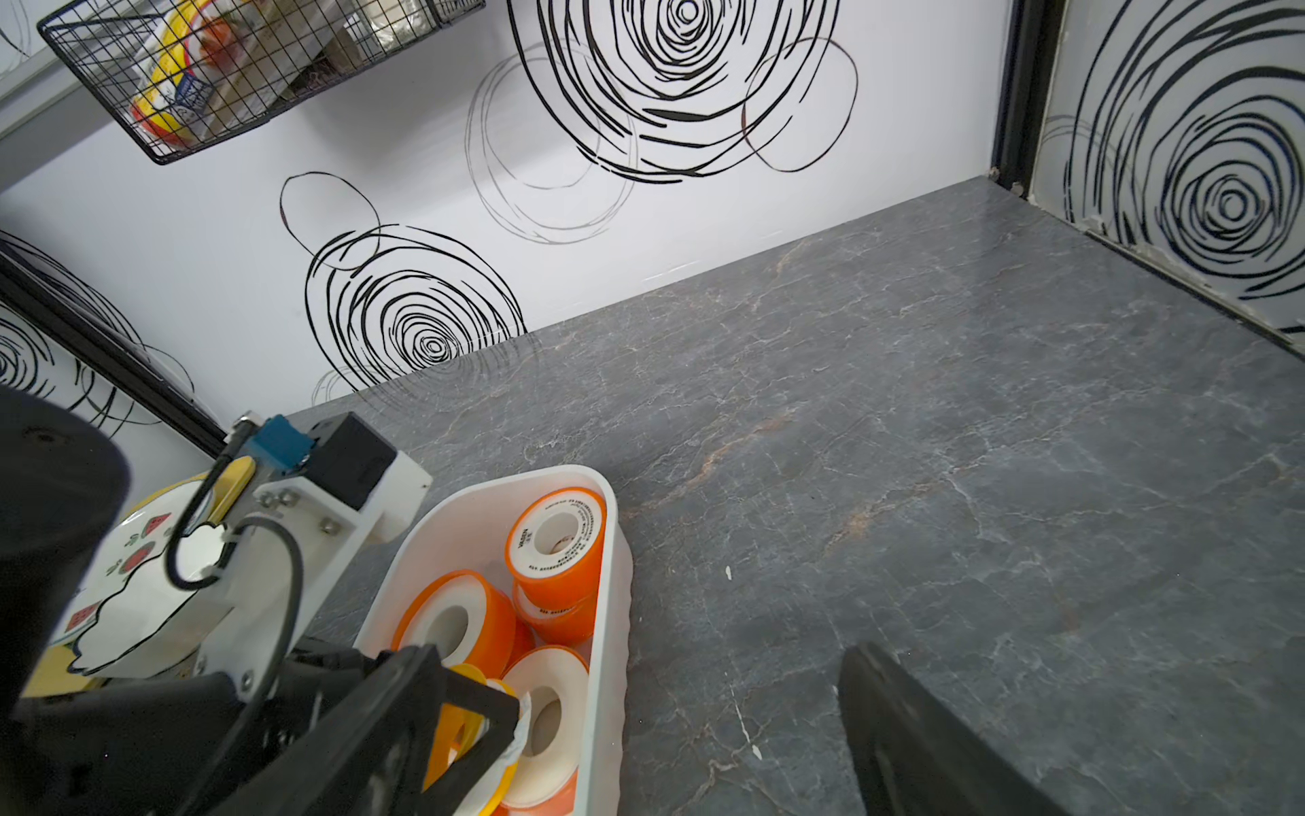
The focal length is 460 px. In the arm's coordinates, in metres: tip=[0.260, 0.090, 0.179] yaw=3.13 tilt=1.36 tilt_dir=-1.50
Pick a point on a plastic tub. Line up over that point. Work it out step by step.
Plastic tub: pixel (459, 536)
Spot straight below the gripper: below the picture
Gap right in the picture ≈ -0.198 m
Gap up in the picture ≈ 0.164 m
Picture right, in the arm's axes = (cos(yaw), sin(yaw)) = (cos(3.13), sin(3.13)) = (-1.000, 0.012)
Picture up, in the arm's axes = (-sin(yaw), cos(yaw)) = (-0.012, -1.000)
Move = gap right * picture right + gap up * picture up = -0.198 * (-1.000, 0.012) + 0.164 * (-0.012, -1.000) = (0.196, -0.166) m
New position = tip + move = (0.260, 0.090) + (0.196, -0.166) = (0.456, -0.076) m
Distance to move = sqrt(0.196^2 + (-0.166)^2) = 0.257 m
Already lined up (within 0.02 m)? 0.257 >= 0.02, so no
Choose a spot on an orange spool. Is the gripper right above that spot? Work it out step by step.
Orange spool: pixel (459, 616)
Spot straight below the gripper: below the picture
Gap right in the picture ≈ -0.173 m
Gap up in the picture ≈ 0.101 m
Picture right, in the arm's axes = (cos(yaw), sin(yaw)) = (cos(3.13), sin(3.13)) = (-1.000, 0.012)
Picture up, in the arm's axes = (-sin(yaw), cos(yaw)) = (-0.012, -1.000)
Move = gap right * picture right + gap up * picture up = -0.173 * (-1.000, 0.012) + 0.101 * (-0.012, -1.000) = (0.172, -0.103) m
New position = tip + move = (0.260, 0.090) + (0.172, -0.103) = (0.432, -0.013) m
Distance to move = sqrt(0.172^2 + (-0.103)^2) = 0.200 m
Lined up (within 0.02 m)? 0.200 >= 0.02, so no
